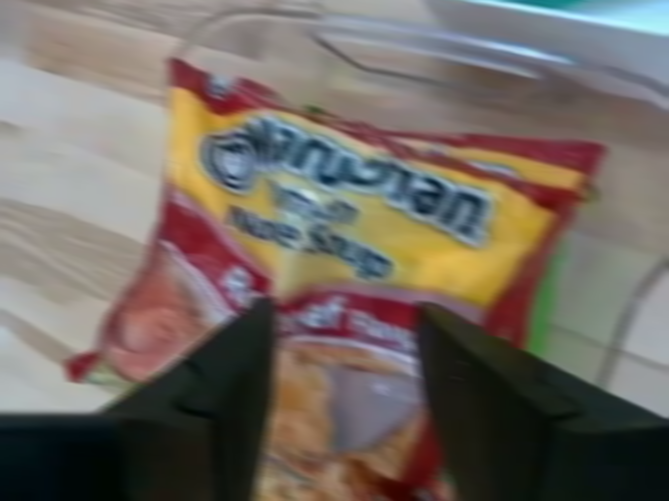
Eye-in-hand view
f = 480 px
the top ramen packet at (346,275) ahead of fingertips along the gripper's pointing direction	0.020 m
